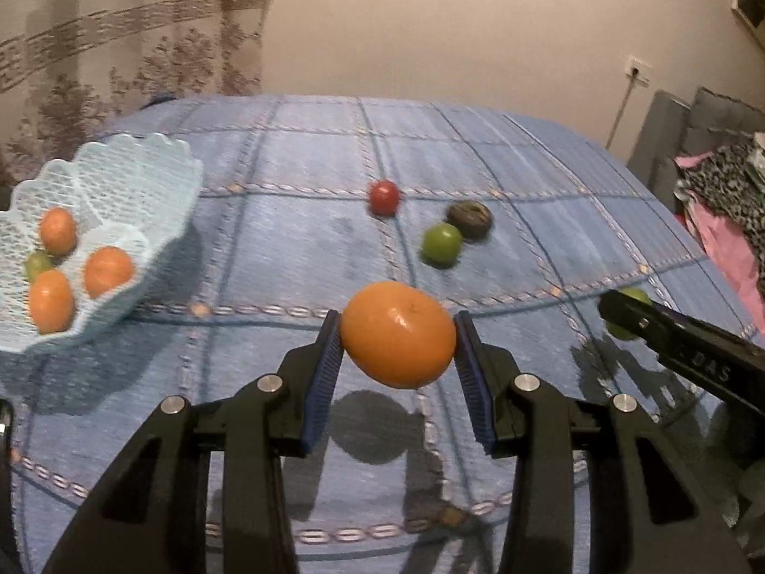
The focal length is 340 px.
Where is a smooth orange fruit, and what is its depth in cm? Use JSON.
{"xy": [397, 333], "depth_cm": 10.0}
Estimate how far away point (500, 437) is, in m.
0.06
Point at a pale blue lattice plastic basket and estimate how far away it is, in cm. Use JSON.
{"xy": [129, 191], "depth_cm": 21.6}
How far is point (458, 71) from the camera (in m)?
1.05
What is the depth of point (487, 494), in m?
0.12
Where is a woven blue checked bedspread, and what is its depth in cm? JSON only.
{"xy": [397, 497], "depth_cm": 11.9}
